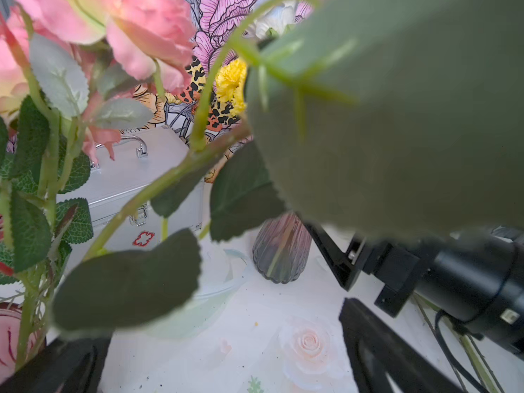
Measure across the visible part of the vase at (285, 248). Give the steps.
Physical span ≈ 9.2 cm
Edge pixels: (257, 237), (307, 257)
Span in pixels = √((307 - 257)² + (257 - 237)²) = 54 px
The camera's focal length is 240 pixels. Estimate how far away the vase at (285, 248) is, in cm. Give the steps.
Distance = focal length × physical span / span in pixels = 240 × 9.2 / 54 = 40.9 cm
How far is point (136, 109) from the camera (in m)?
0.122
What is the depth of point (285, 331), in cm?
38.8
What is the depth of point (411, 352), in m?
0.067
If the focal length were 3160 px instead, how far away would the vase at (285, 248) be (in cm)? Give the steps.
Distance = focal length × physical span / span in pixels = 3160 × 9.2 / 54 = 538.4 cm
